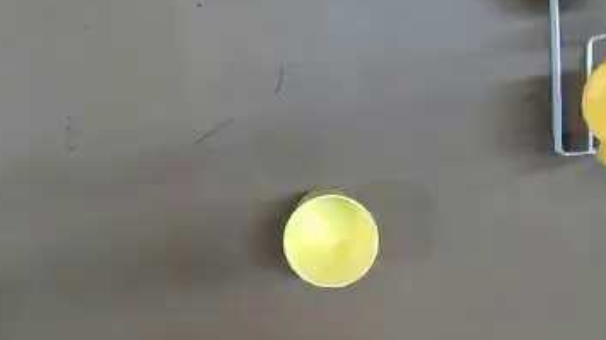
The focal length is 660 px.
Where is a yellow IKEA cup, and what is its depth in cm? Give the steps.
Location: (330, 234)
Edges: (284, 239), (378, 239)
Size in pixels = 378 − 284 = 94 px
True size ≈ 7.6 cm
Depth = focal length × true size ÷ size in pixels = 660 × 7.6 ÷ 94 = 53.4 cm
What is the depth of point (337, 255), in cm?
53.8
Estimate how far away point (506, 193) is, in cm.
60.5
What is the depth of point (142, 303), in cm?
62.9
